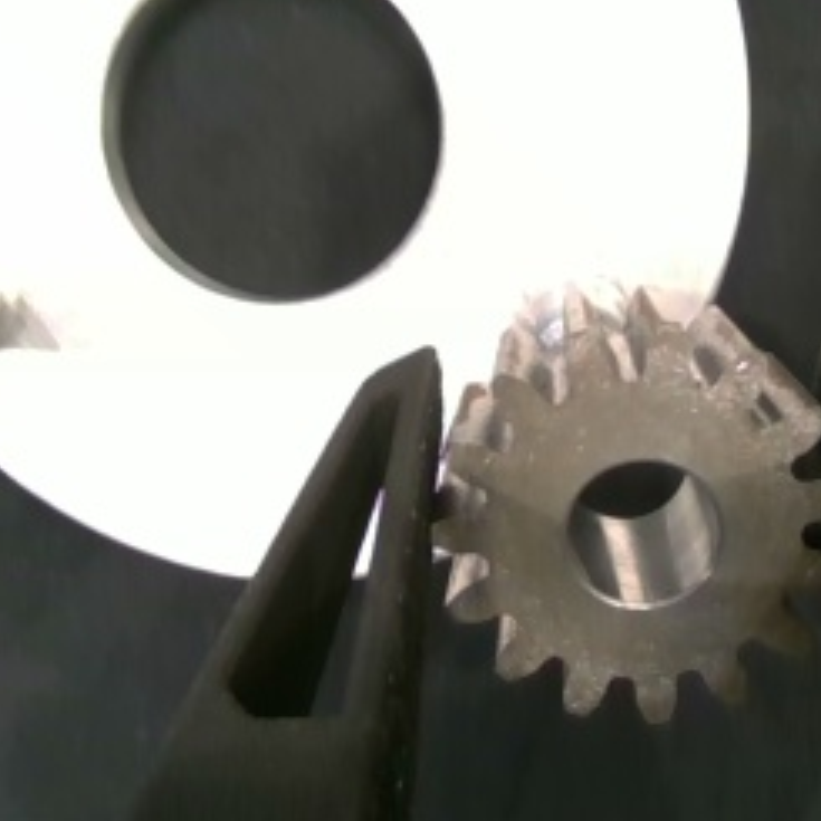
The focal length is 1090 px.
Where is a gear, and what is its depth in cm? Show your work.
Position in the image: (551, 531)
Opposite edges: (621, 677), (668, 322)
Apparent span = √((668 − 621)² + (677 − 322)²) = 358 px
Real span ≈ 3.6 cm
Distance from the camera = focal length × real span / apparent span = 1090 × 3.6 / 358 = 11.0 cm
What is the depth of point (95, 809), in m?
0.196
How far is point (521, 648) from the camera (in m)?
0.110
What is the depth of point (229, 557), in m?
0.177
